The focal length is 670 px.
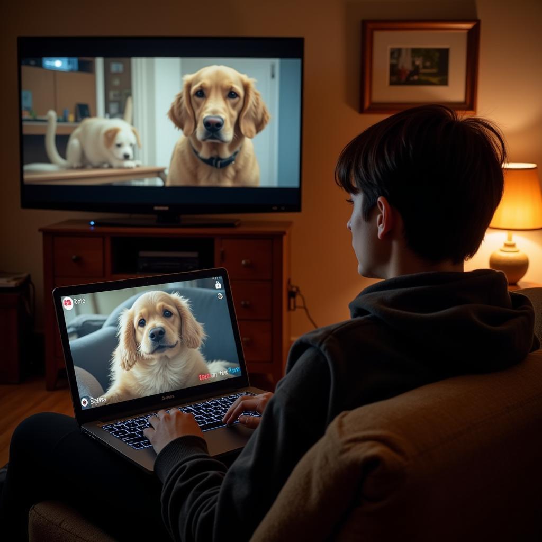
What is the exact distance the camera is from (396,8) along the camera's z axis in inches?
134

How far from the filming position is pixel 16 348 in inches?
130

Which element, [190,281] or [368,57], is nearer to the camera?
[190,281]

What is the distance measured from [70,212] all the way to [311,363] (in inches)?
122

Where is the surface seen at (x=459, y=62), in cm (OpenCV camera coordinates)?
(96, -106, 342)

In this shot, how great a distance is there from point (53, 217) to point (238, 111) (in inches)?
47.8

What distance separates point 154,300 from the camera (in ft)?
4.92

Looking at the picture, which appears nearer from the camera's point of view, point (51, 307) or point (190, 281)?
point (190, 281)

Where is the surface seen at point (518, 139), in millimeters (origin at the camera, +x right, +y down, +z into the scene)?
(1275, -675, 3479)

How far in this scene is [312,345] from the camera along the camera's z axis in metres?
0.82

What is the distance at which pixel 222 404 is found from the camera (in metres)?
1.45

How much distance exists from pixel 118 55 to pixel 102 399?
7.55 ft

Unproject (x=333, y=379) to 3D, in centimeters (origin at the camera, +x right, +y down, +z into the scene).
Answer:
(7, 13, 79)

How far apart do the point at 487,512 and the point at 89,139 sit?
2970 millimetres

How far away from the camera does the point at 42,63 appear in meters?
3.27

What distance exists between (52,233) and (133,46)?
0.97m

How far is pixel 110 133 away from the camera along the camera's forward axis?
331 centimetres

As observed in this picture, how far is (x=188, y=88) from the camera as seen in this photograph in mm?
3250

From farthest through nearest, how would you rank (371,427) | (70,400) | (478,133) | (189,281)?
(70,400), (189,281), (478,133), (371,427)

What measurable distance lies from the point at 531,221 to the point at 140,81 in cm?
197

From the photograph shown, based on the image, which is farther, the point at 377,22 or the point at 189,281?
the point at 377,22

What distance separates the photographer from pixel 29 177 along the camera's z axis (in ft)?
11.1

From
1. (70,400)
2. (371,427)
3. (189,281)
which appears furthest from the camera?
(70,400)
